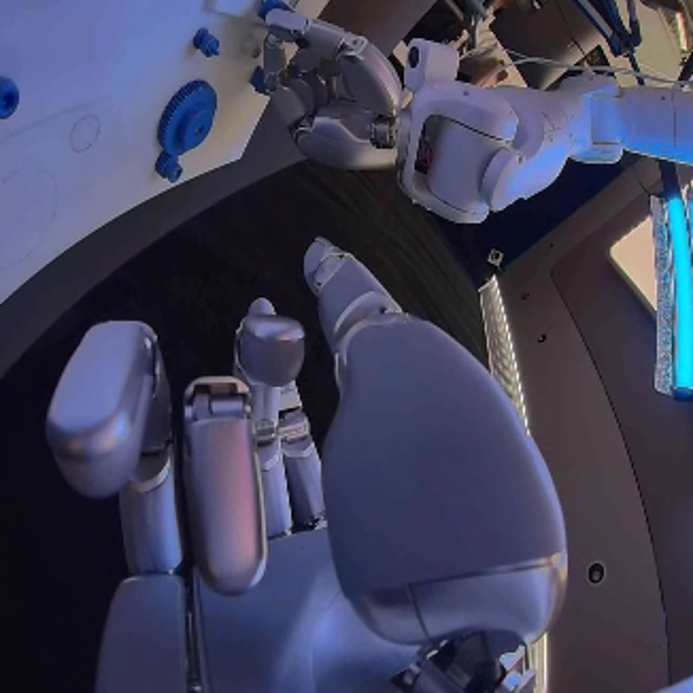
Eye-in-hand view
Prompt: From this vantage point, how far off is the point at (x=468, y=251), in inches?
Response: 119.8in.

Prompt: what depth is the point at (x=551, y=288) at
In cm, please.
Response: 214.3cm.

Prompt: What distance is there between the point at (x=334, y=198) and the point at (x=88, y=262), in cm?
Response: 146.8cm.

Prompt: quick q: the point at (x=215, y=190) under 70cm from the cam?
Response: Yes.

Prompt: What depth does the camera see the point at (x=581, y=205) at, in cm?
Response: 237.0cm.

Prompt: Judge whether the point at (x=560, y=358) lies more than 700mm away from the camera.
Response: Yes.

